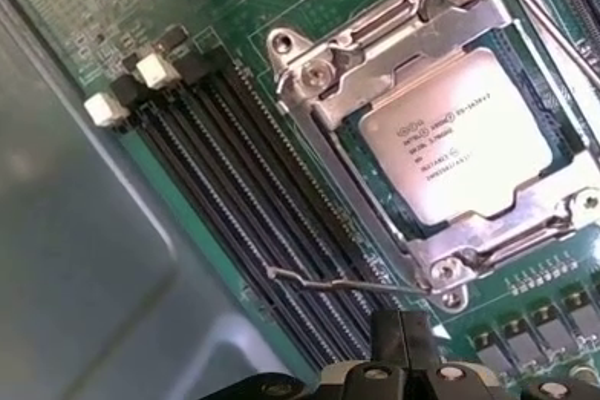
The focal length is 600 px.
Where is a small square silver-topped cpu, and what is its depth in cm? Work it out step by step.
Location: (455, 140)
Edges: (419, 78), (500, 210)
Size in pixels = √((500 − 419)² + (210 − 78)²) = 155 px
Physical size ≈ 4.5 cm
Depth = focal length × physical size / size in pixels = 600 × 4.5 / 155 = 17.4 cm
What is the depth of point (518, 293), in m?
0.186
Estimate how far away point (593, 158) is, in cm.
16.5
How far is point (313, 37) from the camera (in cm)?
17.1
